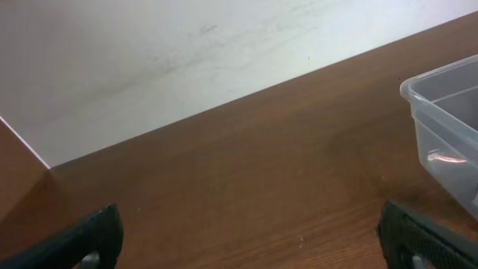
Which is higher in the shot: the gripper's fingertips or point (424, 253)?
the gripper's fingertips

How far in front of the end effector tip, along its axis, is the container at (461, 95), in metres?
around 0.192 metres

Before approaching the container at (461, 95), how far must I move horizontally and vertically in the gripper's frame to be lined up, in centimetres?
right 22.0 centimetres / down 2.6 centimetres

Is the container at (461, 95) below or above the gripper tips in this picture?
above

